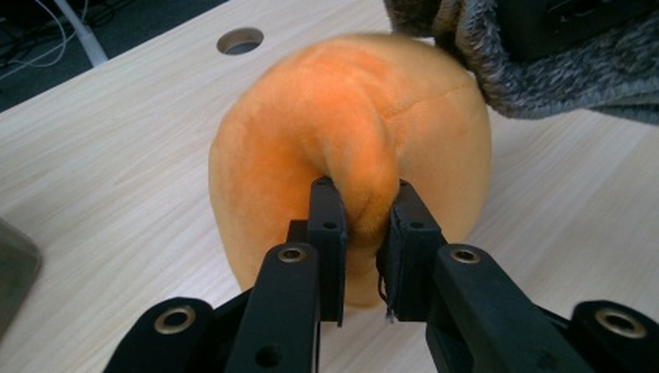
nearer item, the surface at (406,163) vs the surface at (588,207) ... The surface at (406,163).
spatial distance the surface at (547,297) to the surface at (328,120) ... 16.7cm.
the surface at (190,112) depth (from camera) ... 29.3cm.
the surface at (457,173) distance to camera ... 10.9cm.
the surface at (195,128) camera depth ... 28.1cm.
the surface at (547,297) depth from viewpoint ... 18.0cm.
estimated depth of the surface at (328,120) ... 9.2cm.
